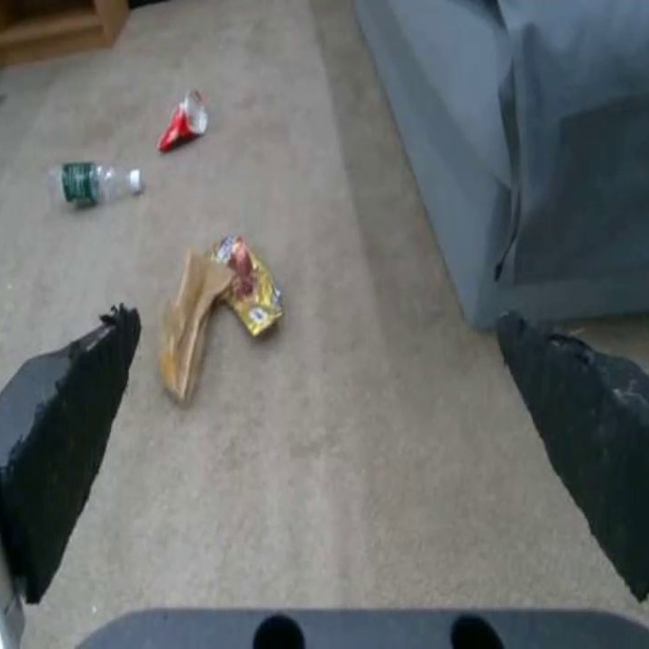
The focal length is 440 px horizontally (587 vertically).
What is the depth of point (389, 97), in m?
0.932
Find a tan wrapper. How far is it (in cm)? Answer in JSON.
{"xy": [207, 278], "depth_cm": 64.7}
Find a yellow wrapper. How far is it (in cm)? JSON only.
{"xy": [252, 296], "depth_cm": 65.3}
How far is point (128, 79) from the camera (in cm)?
126.0
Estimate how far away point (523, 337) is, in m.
0.109
